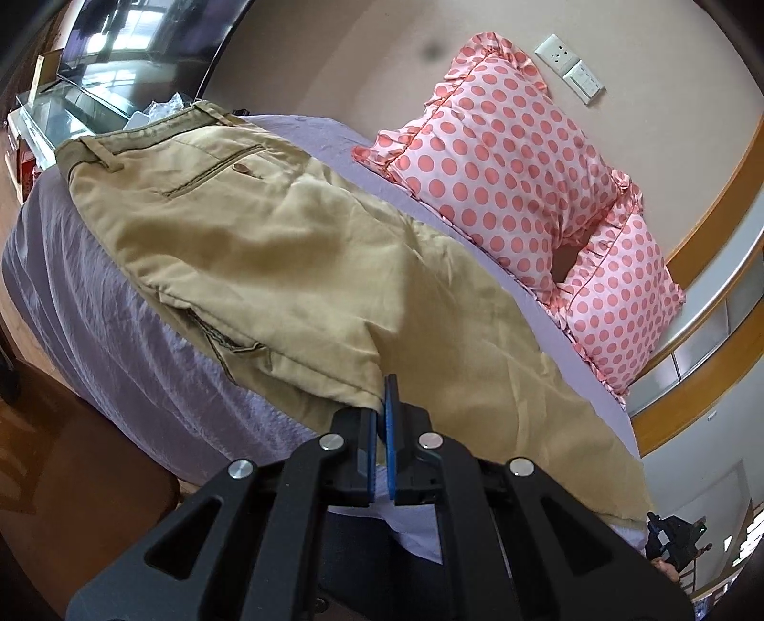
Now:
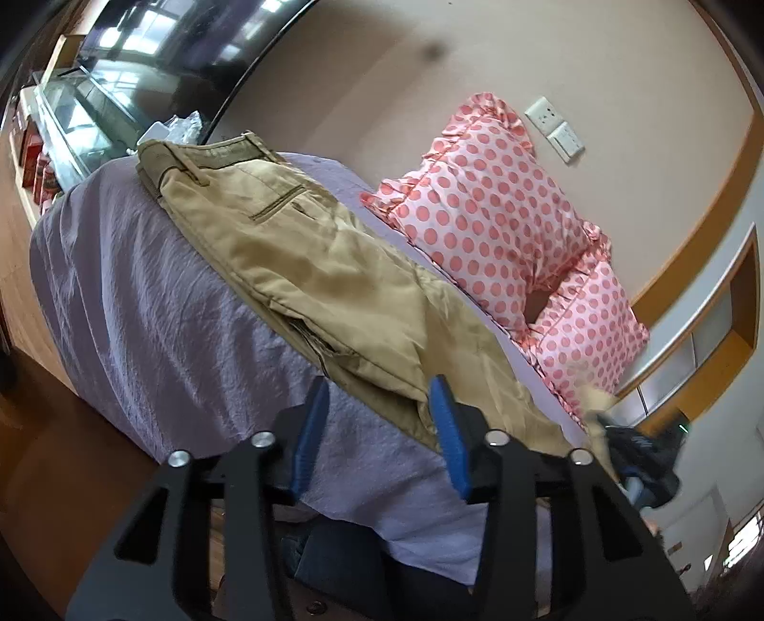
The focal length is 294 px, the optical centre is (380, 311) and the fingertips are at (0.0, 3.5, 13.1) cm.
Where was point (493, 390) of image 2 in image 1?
[511, 367]
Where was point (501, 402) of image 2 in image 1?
[519, 383]
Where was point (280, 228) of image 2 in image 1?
[204, 198]
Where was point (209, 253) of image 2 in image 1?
[105, 247]
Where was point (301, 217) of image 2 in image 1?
[241, 179]
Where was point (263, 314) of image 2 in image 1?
[158, 309]
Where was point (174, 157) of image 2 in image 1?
[87, 150]
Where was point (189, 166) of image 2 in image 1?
[101, 155]
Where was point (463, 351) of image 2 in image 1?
[471, 323]
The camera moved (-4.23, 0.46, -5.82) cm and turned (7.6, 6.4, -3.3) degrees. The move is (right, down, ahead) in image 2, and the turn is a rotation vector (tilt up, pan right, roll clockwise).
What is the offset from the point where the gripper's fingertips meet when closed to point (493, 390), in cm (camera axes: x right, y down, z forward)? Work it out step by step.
In image 1: (511, 367)
Lens distortion: small
Without the rotation = (511, 367) rotated by (-7.6, -6.4, 3.3) degrees = (473, 412)
Parallax in y = 412 - 390 = 22 px
Pixels from centre = 412 - 311 = 101 px
Depth = (focal length × move down - pixels from centre × move ahead) / parallax = (294 × 0.46 - 101 × (-5.82)) / 22 = (135.24 - (-587.82)) / 22 = 723.06 / 22 = 32.9 cm
Right of the camera ≈ 13.7 cm
Down from the camera ≈ 9.5 cm
From the fingertips = (right, down, depth) - fingertips = (13.7, 9.5, 32.9) - (0.0, 3.5, 13.1) = (13.7, 6.0, 19.8) cm
Would the fingertips close on that exact spot? no
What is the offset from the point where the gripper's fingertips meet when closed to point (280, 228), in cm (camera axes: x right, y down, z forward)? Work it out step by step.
In image 1: (204, 198)
Lens distortion: too large to triangulate
Estimated depth ≈ 18.8 cm
Right of the camera ≈ -6.9 cm
Down from the camera ≈ -5.7 cm
From the fingertips = (right, down, depth) - fingertips = (-6.9, -5.7, 18.8) - (0.0, 3.5, 13.1) = (-6.9, -9.2, 5.7) cm
Would the fingertips close on that exact spot? no
